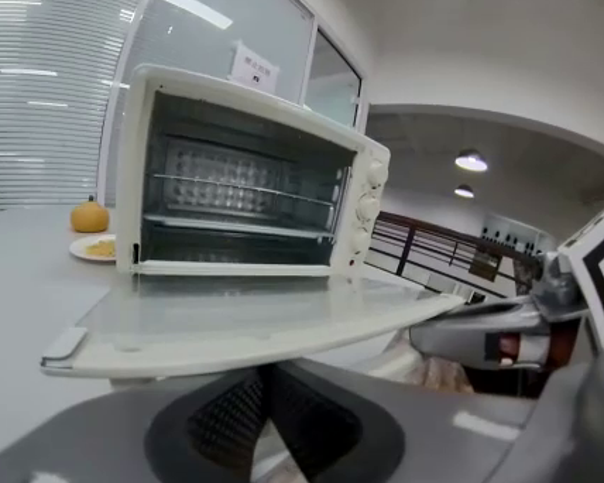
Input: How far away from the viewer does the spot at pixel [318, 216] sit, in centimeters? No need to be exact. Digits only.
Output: 43
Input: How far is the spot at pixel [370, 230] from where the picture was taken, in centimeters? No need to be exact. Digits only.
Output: 41
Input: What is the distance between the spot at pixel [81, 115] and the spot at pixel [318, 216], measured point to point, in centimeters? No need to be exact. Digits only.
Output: 94
